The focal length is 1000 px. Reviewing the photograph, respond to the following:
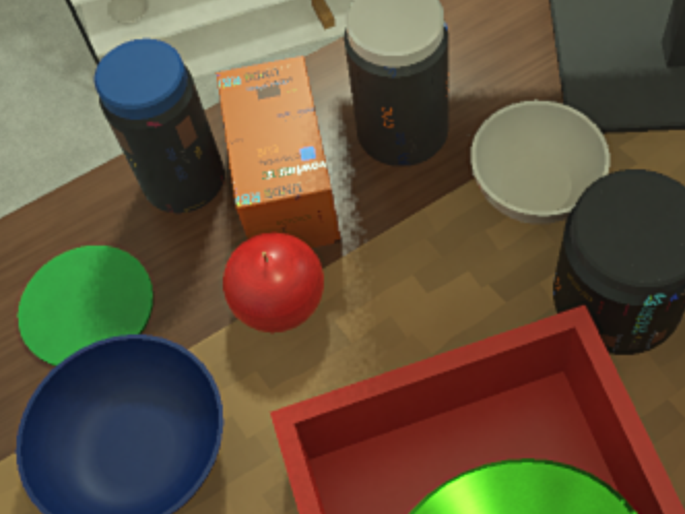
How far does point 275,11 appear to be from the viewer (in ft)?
6.45

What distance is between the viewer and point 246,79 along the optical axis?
27.95 inches

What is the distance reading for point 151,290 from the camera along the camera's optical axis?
716 mm

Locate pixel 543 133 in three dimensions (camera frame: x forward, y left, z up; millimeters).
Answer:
(732, -150, 92)

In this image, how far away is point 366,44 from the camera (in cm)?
63.9

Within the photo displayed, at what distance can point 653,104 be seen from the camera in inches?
29.29

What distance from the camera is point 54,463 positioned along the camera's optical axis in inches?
25.59

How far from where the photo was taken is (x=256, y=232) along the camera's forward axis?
0.69 meters

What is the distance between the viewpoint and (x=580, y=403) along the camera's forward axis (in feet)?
2.10

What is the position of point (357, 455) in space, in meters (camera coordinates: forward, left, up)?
(0.645, -0.010, -0.127)

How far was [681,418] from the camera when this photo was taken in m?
0.64
